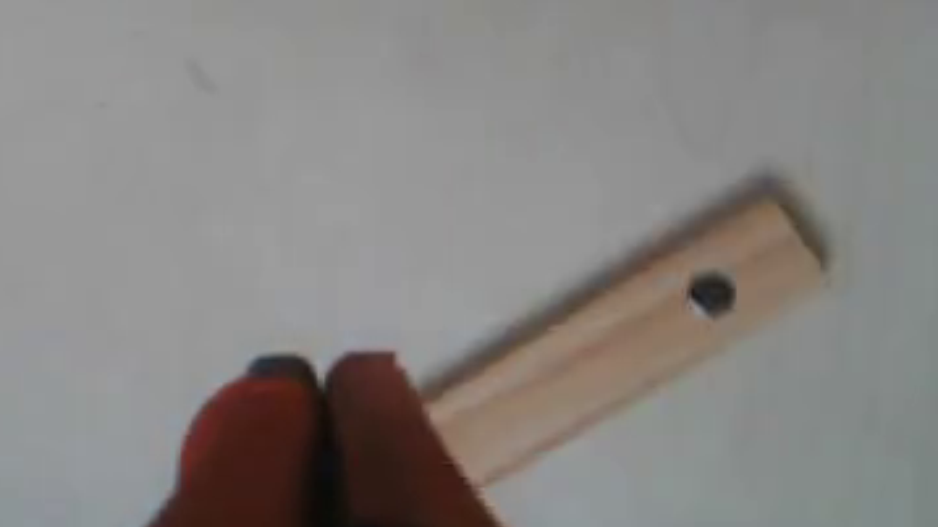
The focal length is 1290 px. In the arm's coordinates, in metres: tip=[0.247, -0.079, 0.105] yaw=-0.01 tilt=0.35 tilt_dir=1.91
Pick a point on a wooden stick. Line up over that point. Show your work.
Wooden stick: at (740, 268)
Where the gripper would land: (399, 260)
Gap right in the picture ≈ 0.059 m
Gap up in the picture ≈ 0.000 m
Picture right, in the arm's axes = (cos(yaw), sin(yaw)) = (cos(-0.01), sin(-0.01)) = (1.000, -0.010)
Picture up, in the arm's axes = (-sin(yaw), cos(yaw)) = (0.010, 1.000)
Move = gap right × picture right + gap up × picture up = 0.059 × (1.000, -0.010) + 0.000 × (0.010, 1.000) = (0.059, -0.001) m
Target = tip + move = (0.247, -0.079) + (0.059, -0.001) = (0.306, -0.080) m
Length of the move = √(0.059² + (-0.001)²) = 0.059 m
Already lined up (within 0.02 m)? 0.059 ≥ 0.02, so no
